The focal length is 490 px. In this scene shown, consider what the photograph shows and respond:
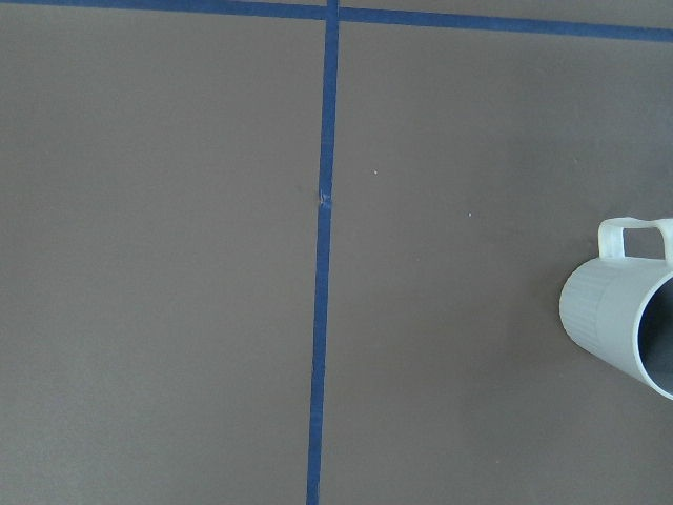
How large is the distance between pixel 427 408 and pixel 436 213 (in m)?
0.151

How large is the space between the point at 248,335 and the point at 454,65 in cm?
25.1

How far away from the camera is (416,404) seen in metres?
0.378

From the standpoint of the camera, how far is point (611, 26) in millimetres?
361

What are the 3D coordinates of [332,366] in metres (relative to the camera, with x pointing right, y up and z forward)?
(-0.003, -0.085, 0.373)

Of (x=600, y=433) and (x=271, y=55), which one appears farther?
(x=600, y=433)

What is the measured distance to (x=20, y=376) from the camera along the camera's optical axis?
0.364 m

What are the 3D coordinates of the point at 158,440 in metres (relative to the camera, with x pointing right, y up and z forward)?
(-0.136, -0.141, 0.372)

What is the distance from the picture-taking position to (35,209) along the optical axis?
0.355 meters

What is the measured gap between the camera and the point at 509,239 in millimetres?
371

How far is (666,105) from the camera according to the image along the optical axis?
36.8 centimetres

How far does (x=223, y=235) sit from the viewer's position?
36.2 cm

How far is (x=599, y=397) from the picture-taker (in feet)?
1.259

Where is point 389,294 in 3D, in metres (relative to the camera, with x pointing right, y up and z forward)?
(0.040, -0.029, 0.371)

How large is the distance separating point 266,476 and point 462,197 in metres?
0.260

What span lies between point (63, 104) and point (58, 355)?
0.183 metres

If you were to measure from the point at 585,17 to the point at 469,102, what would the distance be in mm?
106

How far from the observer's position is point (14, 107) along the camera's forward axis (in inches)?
13.72

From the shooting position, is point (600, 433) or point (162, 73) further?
point (600, 433)

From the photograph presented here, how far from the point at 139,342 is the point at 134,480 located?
0.108 meters
